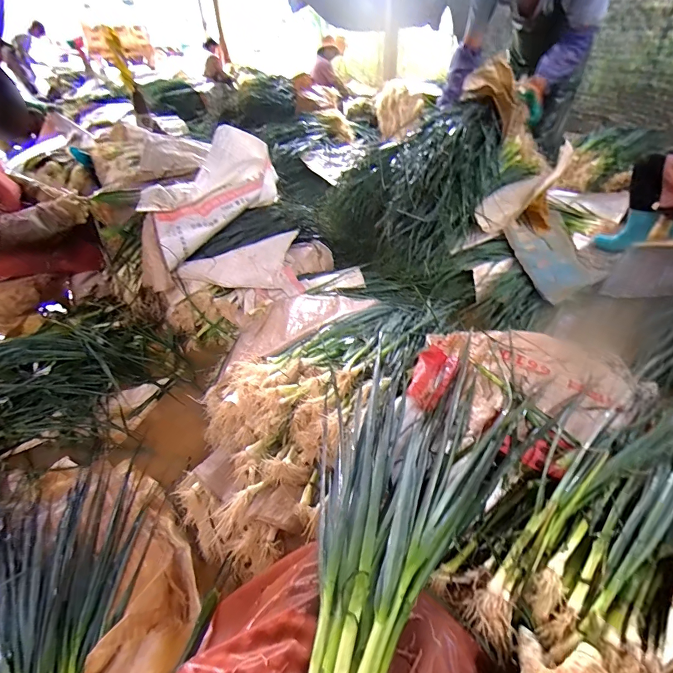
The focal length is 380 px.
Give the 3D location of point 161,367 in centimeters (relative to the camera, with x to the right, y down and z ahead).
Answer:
(-64.5, 11.3, 138.4)

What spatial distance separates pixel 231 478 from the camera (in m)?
0.854

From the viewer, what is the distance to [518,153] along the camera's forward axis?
1625mm

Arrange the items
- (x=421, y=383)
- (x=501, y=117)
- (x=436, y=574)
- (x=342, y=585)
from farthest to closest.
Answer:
(x=501, y=117), (x=421, y=383), (x=436, y=574), (x=342, y=585)

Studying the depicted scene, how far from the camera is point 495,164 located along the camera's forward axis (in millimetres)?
1501

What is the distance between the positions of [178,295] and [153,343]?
0.694 ft

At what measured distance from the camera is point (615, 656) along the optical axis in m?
0.430

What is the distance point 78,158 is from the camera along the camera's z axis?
7.500 ft

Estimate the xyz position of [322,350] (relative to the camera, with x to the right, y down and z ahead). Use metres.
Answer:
(-0.036, 0.035, 0.958)

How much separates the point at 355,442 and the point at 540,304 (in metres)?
1.181

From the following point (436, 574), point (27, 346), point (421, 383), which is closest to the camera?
point (436, 574)

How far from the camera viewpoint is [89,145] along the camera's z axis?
2249 mm

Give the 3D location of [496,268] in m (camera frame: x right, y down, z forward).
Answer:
(0.645, -0.272, 1.513)

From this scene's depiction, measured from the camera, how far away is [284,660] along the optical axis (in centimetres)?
41.7

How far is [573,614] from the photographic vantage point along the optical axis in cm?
46.1

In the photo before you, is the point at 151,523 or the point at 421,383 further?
the point at 151,523

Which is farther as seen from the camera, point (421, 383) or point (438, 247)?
point (438, 247)

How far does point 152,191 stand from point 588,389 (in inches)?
57.39

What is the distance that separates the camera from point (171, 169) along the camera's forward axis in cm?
160.7

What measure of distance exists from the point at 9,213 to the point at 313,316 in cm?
113.7

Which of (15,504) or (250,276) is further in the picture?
(250,276)

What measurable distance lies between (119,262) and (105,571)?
3.644 ft

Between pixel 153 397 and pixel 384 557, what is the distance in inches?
40.38
